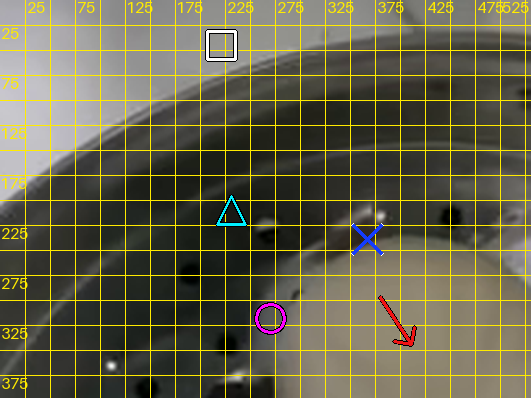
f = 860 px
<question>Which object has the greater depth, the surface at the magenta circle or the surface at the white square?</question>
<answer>The surface at the white square</answer>
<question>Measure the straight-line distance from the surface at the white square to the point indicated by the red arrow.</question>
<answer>23.2 cm</answer>
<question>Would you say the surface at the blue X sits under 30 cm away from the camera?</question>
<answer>Yes</answer>
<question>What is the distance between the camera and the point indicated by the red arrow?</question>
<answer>22.8 cm</answer>
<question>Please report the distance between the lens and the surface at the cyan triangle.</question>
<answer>25.1 cm</answer>
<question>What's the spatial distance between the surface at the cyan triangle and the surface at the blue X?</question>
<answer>4.1 cm</answer>
